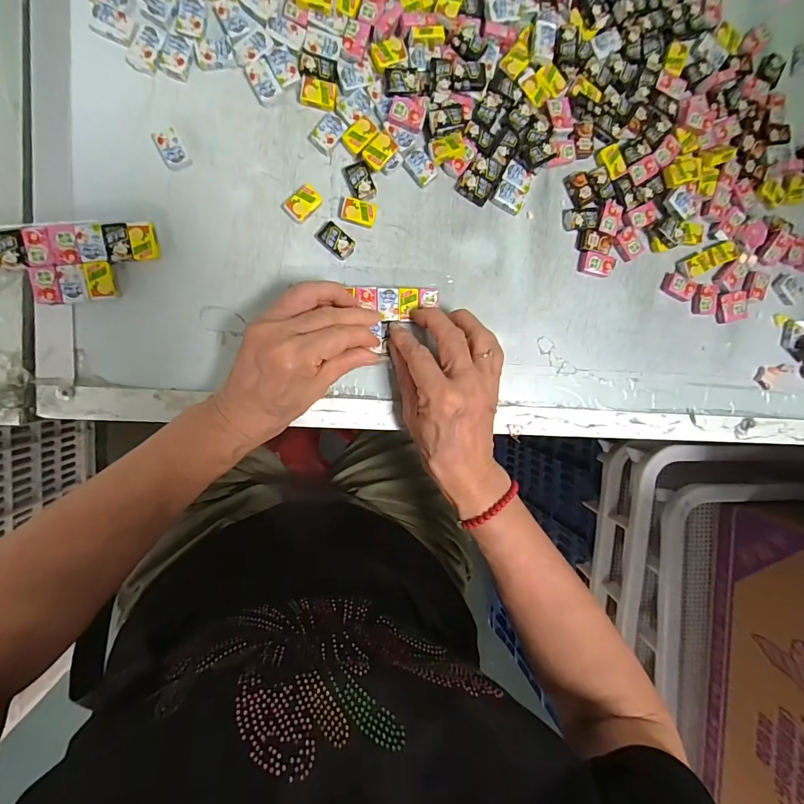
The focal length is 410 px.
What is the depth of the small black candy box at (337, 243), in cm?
31.3
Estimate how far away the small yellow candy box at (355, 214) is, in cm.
31.4
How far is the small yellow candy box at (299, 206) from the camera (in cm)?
30.7
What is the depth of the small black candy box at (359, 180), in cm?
31.2
